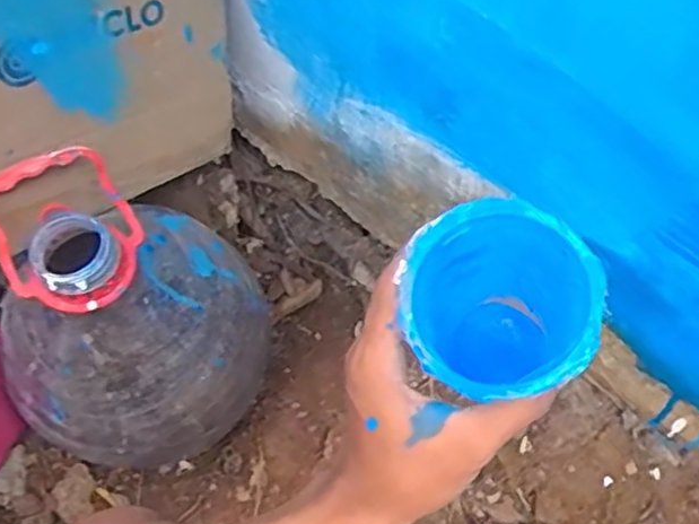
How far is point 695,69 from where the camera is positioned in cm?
41.4

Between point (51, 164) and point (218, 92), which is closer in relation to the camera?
point (51, 164)

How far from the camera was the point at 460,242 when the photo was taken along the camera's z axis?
0.364 metres

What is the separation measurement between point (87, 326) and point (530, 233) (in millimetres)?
390

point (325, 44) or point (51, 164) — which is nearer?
point (51, 164)

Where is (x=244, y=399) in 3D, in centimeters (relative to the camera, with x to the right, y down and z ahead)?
(-10.8, 14.1, 77.1)

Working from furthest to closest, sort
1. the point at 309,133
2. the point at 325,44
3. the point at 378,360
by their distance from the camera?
1. the point at 309,133
2. the point at 325,44
3. the point at 378,360

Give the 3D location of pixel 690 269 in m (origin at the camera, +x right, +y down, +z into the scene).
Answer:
(0.249, 0.005, 0.523)

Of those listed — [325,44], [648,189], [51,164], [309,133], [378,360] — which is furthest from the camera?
[309,133]

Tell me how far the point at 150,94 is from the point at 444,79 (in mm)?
264

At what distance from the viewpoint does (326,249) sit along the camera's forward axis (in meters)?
0.901

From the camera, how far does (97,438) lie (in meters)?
0.661

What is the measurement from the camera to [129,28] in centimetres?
60.5

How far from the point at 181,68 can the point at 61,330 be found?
24.8 cm

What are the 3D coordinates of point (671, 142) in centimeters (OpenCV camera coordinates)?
(20.8, -7.7, 46.3)

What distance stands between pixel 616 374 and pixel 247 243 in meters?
0.482

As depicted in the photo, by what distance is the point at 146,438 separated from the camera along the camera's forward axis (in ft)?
2.197

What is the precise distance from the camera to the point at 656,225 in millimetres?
516

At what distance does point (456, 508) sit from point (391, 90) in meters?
0.392

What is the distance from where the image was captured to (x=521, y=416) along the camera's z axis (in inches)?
13.48

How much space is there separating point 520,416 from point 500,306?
146 mm

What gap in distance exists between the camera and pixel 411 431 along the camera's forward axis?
1.144 ft
